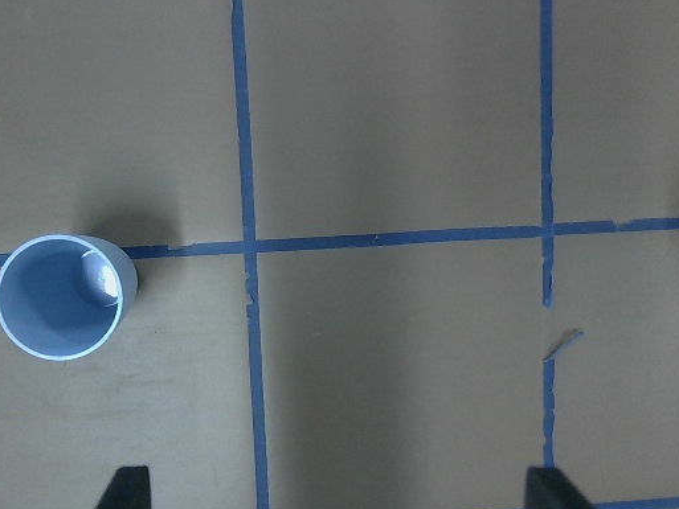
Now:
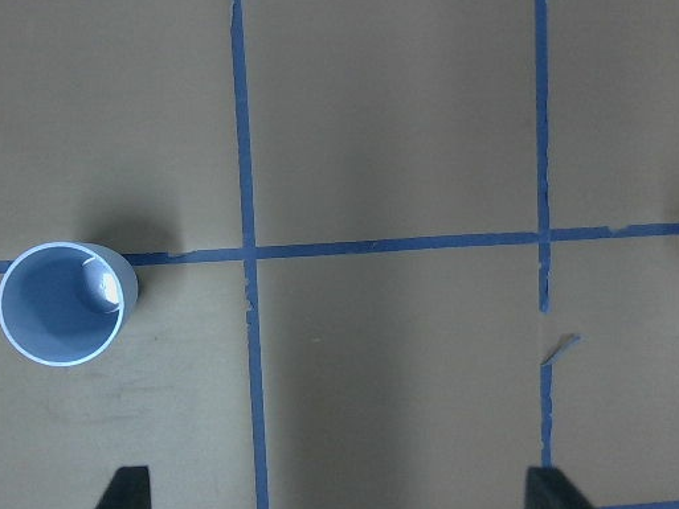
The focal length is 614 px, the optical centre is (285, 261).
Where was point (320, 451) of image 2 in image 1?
[321, 446]
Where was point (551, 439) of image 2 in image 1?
[553, 435]
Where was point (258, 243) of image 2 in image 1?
[259, 237]
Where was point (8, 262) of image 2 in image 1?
[6, 255]
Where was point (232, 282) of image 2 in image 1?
[232, 275]
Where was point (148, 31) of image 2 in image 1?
[148, 20]
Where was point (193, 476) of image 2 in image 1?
[193, 470]
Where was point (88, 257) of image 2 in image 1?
[86, 249]
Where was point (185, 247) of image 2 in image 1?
[185, 240]
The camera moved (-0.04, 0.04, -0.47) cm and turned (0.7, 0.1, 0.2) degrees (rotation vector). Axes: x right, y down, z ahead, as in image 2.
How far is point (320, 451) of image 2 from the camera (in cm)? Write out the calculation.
In image 1: (321, 446)
Lens distortion: small
Corrected for the turn = (321, 446) rotated by (-0.7, -0.1, -0.2) degrees = (321, 454)
Parallax in y = 454 - 451 = 3 px, too small to triangulate
Estimated depth ≈ 50.5 cm
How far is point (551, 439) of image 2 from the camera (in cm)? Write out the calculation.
In image 1: (553, 435)
Lens distortion: small
Corrected for the turn = (553, 435) rotated by (-0.7, -0.1, -0.2) degrees = (553, 442)
Parallax in y = 442 - 439 = 3 px, too small to triangulate
Estimated depth ≈ 51.2 cm
